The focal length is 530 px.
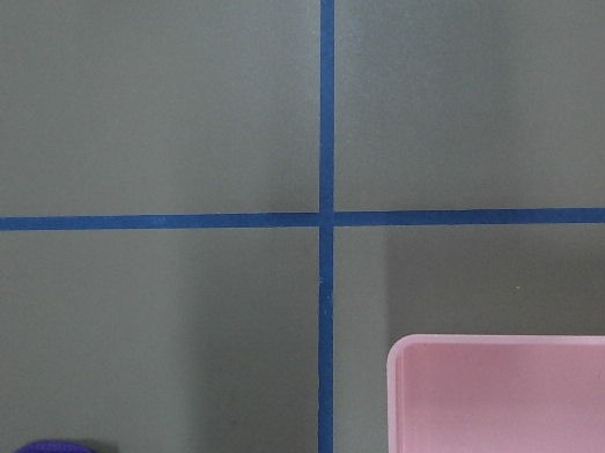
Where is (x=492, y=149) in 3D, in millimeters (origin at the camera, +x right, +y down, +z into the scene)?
(130, -53, 364)

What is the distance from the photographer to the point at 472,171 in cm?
36.4

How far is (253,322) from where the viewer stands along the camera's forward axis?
373 millimetres

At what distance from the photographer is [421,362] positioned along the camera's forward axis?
34.9cm

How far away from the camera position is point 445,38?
378 millimetres

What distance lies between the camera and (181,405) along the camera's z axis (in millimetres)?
373

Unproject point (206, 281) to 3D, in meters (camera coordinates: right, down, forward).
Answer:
(-0.068, 0.039, 0.381)

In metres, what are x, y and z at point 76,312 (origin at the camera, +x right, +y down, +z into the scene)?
(-0.164, 0.063, 0.392)

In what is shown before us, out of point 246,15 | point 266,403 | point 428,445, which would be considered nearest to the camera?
point 428,445

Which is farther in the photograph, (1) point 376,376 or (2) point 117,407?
(2) point 117,407

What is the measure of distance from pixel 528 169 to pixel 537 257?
0.196ft

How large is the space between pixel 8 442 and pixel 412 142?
361 millimetres

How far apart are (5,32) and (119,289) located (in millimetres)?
225

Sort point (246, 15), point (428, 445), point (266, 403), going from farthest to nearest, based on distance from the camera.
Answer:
point (246, 15), point (266, 403), point (428, 445)

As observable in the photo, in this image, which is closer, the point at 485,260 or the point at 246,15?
the point at 485,260

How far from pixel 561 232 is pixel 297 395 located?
0.682ft

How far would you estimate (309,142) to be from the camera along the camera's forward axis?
38.3 centimetres

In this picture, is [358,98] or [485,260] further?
[358,98]

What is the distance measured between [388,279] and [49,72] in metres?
0.301

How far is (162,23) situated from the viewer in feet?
1.344

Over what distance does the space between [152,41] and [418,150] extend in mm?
216

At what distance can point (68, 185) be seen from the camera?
405mm

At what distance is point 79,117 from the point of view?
41.0 cm
